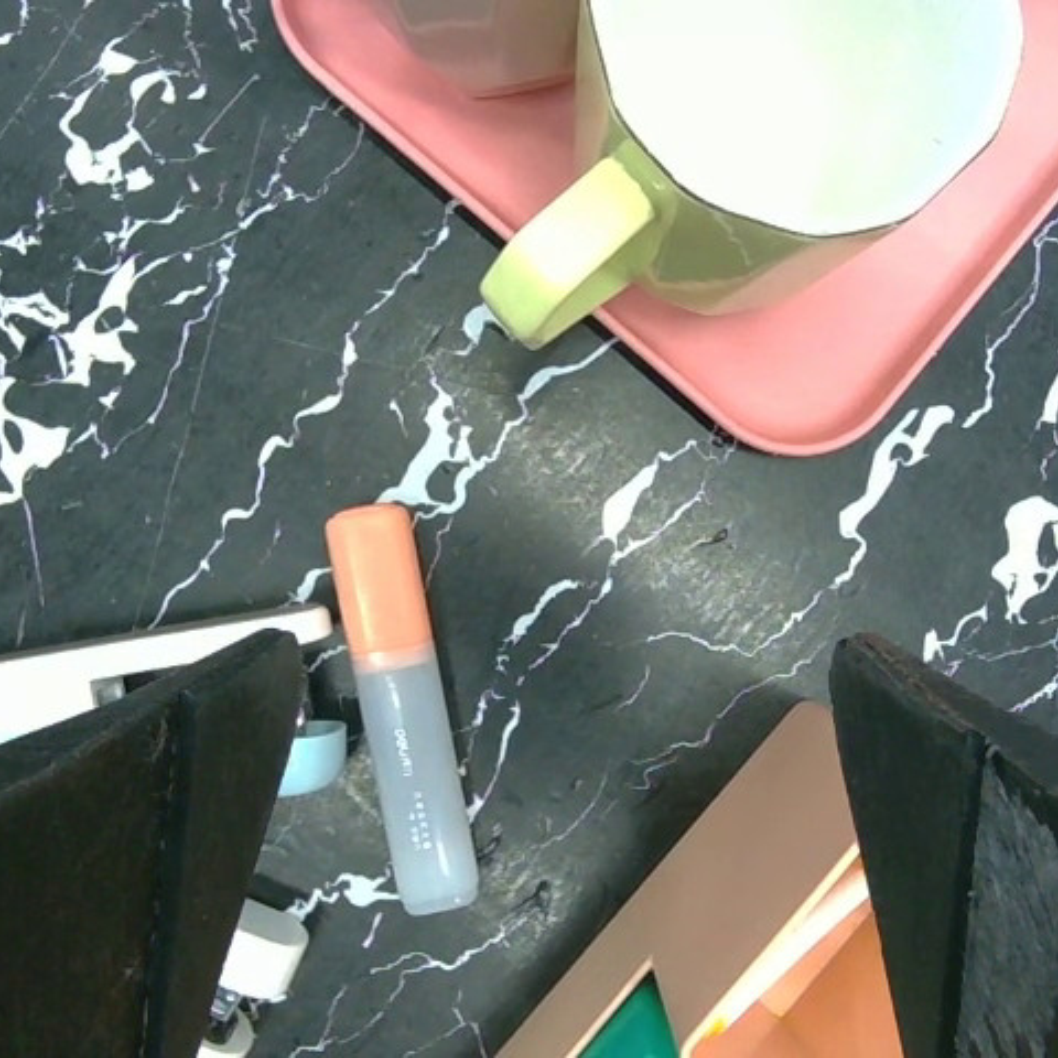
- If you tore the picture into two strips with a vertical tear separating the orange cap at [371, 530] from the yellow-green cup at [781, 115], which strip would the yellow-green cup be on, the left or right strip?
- Right.
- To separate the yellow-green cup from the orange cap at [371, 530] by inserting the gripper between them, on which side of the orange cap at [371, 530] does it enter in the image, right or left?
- Right.
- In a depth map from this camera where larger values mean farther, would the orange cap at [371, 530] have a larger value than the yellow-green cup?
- Yes.
